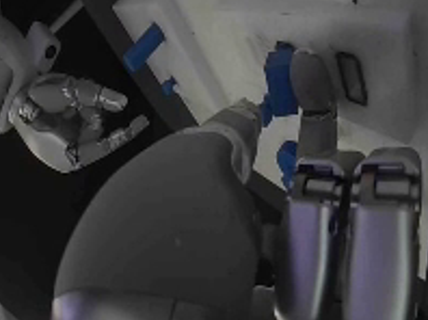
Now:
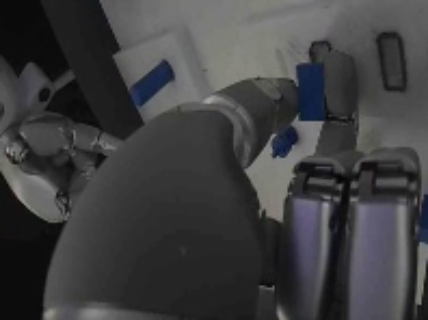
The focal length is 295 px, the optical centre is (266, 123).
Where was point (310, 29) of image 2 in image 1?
[274, 28]
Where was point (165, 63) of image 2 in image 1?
[156, 26]
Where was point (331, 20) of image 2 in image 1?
[293, 26]
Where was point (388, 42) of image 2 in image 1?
[346, 61]
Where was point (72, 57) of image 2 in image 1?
out of view
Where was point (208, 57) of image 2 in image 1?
[193, 23]
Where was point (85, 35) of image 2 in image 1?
out of view
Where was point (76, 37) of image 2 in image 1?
out of view
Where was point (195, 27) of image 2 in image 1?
out of view
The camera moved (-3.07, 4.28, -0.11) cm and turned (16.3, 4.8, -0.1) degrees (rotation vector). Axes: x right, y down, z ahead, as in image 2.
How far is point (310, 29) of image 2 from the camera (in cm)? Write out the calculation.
In image 1: (274, 28)
Lens distortion: too large to triangulate
Depth ≈ 14.8 cm
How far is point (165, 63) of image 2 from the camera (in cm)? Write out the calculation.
In image 1: (156, 26)
Lens distortion: too large to triangulate
Depth ≈ 24.1 cm
